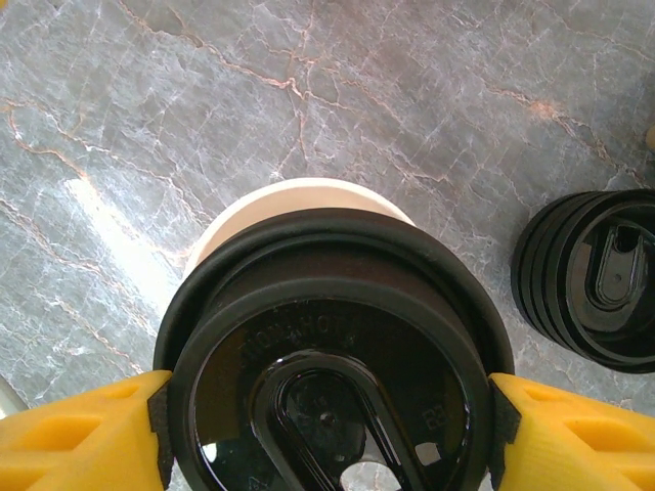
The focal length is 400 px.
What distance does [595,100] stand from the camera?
240mm

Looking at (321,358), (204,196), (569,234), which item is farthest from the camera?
(204,196)

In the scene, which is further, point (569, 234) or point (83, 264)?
point (83, 264)

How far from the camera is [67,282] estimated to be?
23.5 cm

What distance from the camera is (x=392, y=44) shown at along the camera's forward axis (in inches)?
9.15

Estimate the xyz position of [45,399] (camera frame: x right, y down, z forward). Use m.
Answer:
(-0.173, 0.095, 0.240)

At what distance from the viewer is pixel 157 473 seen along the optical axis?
0.258ft

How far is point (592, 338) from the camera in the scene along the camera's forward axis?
8.20 inches

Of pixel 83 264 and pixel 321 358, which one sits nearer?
pixel 321 358

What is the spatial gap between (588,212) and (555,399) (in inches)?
5.70

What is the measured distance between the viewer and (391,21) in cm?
23.1

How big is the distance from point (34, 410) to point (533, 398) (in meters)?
0.094

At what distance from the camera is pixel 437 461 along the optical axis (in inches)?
3.46

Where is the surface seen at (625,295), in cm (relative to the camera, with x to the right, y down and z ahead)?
(15.5, 2.8, 20.8)

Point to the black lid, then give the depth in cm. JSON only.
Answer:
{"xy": [328, 338], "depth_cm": 8.3}

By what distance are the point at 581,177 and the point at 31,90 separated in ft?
1.078

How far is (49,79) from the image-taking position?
0.742ft

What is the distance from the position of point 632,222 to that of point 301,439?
202 millimetres
